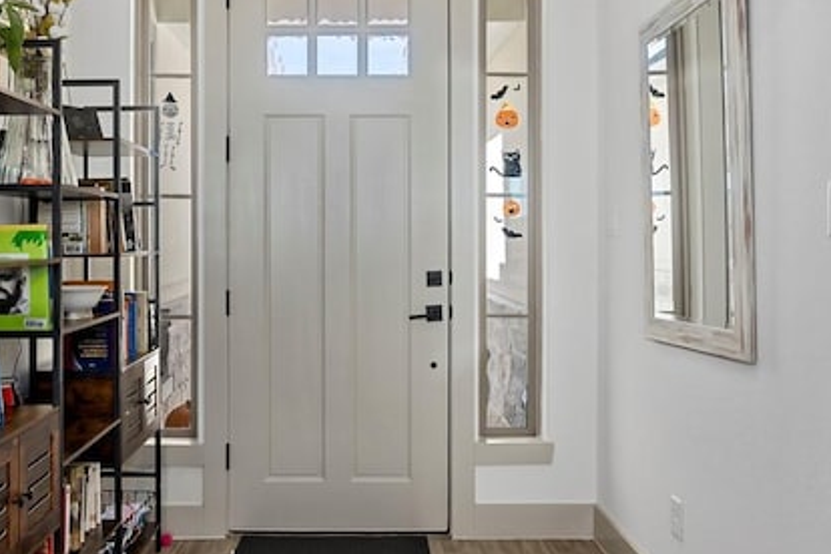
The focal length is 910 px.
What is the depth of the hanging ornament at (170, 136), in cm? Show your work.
Opposite edges: (171, 91), (171, 171)
True size ≈ 34.1 cm
Size in pixels = 171 - 91 = 80 px
Depth = focal length · true size / size in pixels = 910 · 34.1 / 80 = 387.9 cm
